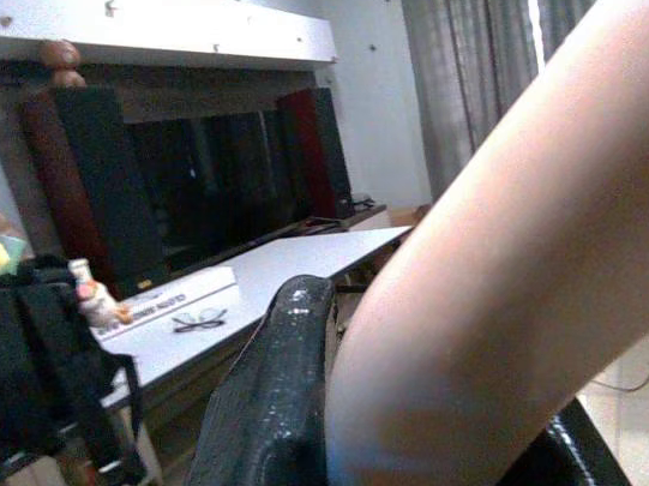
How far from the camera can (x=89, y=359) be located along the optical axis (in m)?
0.768

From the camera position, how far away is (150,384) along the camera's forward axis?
865 mm

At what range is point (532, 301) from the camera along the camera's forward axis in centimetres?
6.5

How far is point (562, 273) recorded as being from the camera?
0.063m

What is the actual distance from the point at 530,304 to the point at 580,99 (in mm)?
28

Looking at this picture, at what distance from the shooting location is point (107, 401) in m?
0.813

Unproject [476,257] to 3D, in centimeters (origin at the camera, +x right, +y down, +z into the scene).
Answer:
(2.1, 0.2, 6.8)

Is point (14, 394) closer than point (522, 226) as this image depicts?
No

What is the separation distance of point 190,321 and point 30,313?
1.575ft

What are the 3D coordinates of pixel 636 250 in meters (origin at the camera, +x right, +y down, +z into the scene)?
(0.039, 0.001, 0.060)

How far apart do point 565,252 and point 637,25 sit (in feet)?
0.096

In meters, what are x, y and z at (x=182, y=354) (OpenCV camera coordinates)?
(-0.278, 0.219, 0.957)

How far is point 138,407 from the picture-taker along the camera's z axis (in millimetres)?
845

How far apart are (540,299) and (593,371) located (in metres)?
0.015

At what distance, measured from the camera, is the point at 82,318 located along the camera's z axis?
0.789m

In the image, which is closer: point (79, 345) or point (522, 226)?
point (522, 226)

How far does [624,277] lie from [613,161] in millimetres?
15

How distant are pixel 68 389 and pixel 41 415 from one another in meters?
0.046

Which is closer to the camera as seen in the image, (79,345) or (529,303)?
(529,303)

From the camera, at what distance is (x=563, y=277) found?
63mm

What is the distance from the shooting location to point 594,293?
0.207 feet
